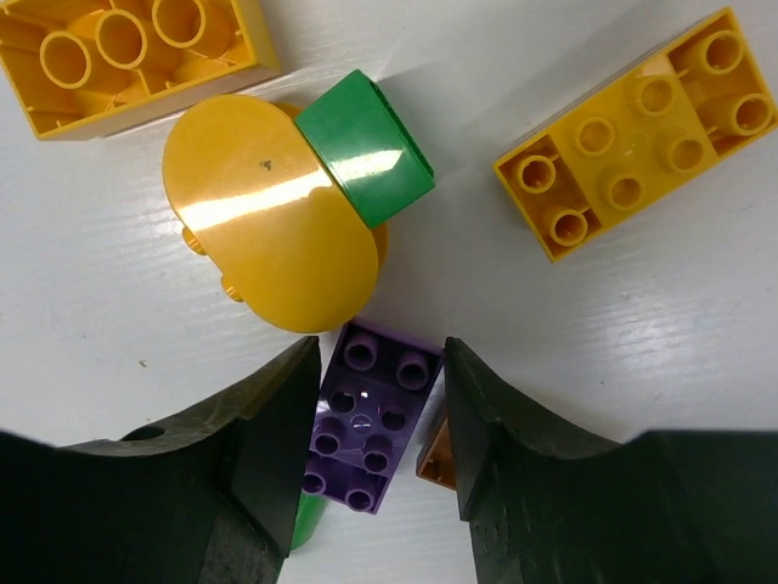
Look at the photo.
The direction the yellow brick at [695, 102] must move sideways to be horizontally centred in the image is left.
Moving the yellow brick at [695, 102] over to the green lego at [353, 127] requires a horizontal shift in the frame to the left.
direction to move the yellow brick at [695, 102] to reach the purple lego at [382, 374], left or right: left
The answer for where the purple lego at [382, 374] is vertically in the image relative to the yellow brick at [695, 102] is down.
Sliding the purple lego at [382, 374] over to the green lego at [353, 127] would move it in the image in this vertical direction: up.
